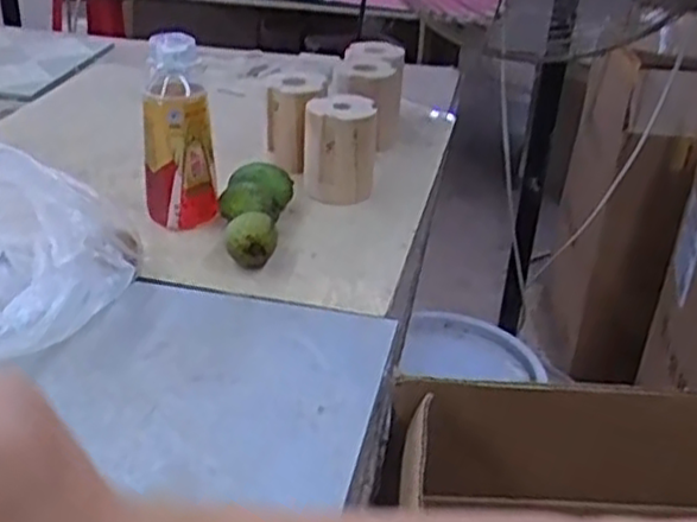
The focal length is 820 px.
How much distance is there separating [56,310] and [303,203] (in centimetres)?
33.9

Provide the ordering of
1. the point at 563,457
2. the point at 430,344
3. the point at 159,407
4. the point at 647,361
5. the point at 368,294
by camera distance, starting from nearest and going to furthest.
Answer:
1. the point at 159,407
2. the point at 563,457
3. the point at 368,294
4. the point at 430,344
5. the point at 647,361

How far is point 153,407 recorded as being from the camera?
0.590 meters

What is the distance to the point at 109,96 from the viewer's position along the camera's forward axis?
1110 mm

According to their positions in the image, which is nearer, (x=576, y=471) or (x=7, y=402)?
(x=7, y=402)

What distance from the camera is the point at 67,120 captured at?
106.5 centimetres

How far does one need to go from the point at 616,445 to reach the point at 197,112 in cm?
47.5

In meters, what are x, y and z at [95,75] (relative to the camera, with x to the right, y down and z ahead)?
(-0.377, -0.277, 1.200)

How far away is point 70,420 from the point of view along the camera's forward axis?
1.881ft

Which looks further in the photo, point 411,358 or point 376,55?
point 411,358

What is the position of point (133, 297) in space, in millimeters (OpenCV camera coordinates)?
(-191, 32, 716)

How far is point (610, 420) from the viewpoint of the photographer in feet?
2.078

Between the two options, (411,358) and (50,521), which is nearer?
(50,521)

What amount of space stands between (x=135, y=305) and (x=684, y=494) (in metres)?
0.484

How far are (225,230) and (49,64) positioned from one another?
634 millimetres

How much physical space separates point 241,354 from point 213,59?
0.801 metres

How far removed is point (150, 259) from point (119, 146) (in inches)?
11.18

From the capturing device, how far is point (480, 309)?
1.950m

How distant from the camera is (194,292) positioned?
736mm

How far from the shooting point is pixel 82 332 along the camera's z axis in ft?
2.192

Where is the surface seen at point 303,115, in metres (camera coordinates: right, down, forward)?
(-0.050, -0.161, 0.900)

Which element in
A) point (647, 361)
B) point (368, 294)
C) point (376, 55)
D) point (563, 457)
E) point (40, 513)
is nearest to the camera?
point (40, 513)

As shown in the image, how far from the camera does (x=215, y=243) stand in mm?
804
